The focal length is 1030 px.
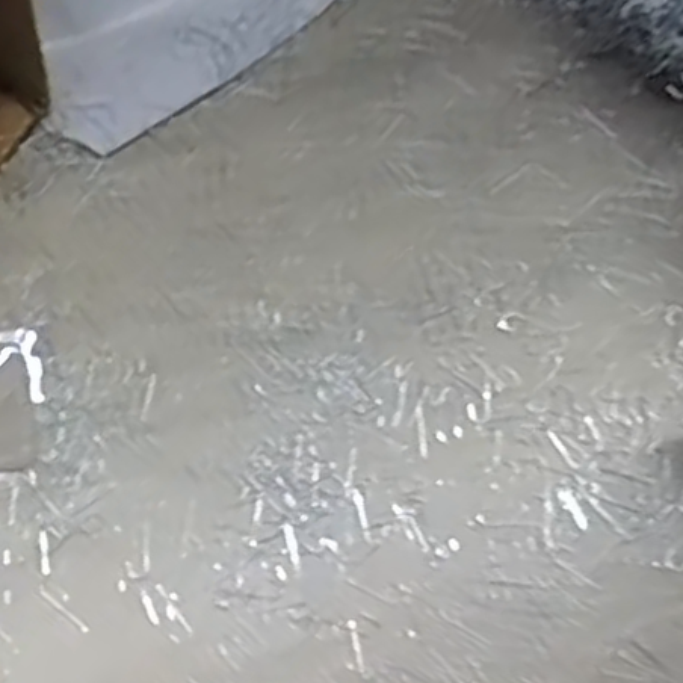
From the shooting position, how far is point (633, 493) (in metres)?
0.636

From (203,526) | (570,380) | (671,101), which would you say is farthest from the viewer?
(671,101)

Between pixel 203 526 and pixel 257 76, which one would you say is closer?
pixel 203 526

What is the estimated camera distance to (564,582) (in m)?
0.608

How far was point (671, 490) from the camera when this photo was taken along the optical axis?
0.639 m

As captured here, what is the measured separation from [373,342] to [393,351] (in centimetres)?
1.3

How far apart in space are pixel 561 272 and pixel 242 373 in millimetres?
217

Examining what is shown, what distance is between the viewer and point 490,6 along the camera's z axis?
0.788 m

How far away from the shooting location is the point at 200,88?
741mm

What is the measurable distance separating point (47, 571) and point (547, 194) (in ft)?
1.329

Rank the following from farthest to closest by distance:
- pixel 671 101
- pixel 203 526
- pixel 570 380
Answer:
1. pixel 671 101
2. pixel 570 380
3. pixel 203 526

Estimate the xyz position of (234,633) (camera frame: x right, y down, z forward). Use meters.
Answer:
(-0.061, 0.167, 0.577)

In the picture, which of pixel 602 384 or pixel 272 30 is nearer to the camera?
pixel 602 384

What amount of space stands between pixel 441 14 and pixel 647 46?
146 millimetres

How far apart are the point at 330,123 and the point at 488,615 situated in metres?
0.352

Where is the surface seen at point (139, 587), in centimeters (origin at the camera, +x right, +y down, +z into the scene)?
(-11.7, 14.2, 58.1)

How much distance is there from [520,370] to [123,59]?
0.351 meters

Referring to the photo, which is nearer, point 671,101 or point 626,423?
point 626,423

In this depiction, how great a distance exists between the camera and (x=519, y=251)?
0.695 metres

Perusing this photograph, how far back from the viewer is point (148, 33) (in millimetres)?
748

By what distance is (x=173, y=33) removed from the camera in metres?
0.752

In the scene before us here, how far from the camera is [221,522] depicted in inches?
23.71

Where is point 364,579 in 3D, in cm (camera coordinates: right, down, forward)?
(1.3, 13.8, 59.7)
